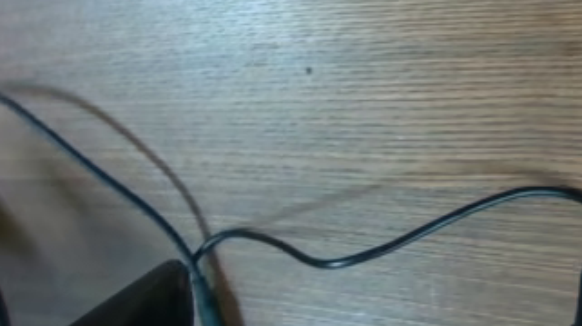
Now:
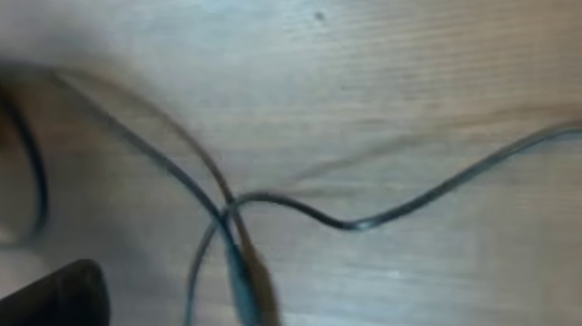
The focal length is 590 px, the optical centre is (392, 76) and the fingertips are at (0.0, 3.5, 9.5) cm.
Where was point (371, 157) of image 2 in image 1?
[346, 202]
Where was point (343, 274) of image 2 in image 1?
[312, 312]
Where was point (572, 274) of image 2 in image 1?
[525, 323]
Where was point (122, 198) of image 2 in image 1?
[89, 228]
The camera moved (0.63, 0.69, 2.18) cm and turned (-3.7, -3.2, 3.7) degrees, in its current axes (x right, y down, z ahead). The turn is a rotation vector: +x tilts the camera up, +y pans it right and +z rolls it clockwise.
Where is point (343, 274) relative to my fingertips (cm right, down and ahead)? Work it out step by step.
Same point in image 1: (312, 312)
Lens distortion: small
With the camera's turn undone = (312, 312) rotated by (3.7, 3.2, -3.7) degrees = (361, 271)
Shift in x = 361 - 343 = 18 px
Pixels from centre = 361 - 392 = -31 px
Depth = (focal length * move right - pixels from centre * move ahead) / shift = (590 * 0.63 - (-31) * 2.18) / 18 = (371.7 - (-67.58)) / 18 = 439.28 / 18 = 24.4 cm
Right of the camera = (x - centre x) * depth / focal length = (343 - 392) * 24.4 / 590 = -2.0 cm
Down from the camera = (y - centre y) * depth / focal length = (274 - 76) * 24.4 / 590 = 8.2 cm
Offset = (right, down, depth) - fingertips = (-2.0, 8.2, 24.4) - (0.0, 3.5, 9.5) = (-2.0, 4.7, 14.9) cm
If I closed now, would that point be between the fingertips? no
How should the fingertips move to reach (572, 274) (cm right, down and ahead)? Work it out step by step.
Same point in image 1: (525, 323)
Lens distortion: small
With the camera's turn undone = (525, 323) rotated by (3.7, 3.2, -3.7) degrees = (571, 273)
Shift in x = 571 - 572 = -1 px, too small to triangulate
Depth by eye: about 21.1 cm
Right of the camera = (x - centre x) * depth / focal length = (572 - 392) * 21.1 / 590 = 6.4 cm
Down from the camera = (y - centre y) * depth / focal length = (274 - 76) * 21.1 / 590 = 7.1 cm
Offset = (right, down, depth) - fingertips = (6.4, 7.1, 21.1) - (0.0, 3.5, 9.5) = (6.4, 3.6, 11.6) cm
If I closed now, would that point be between the fingertips? no
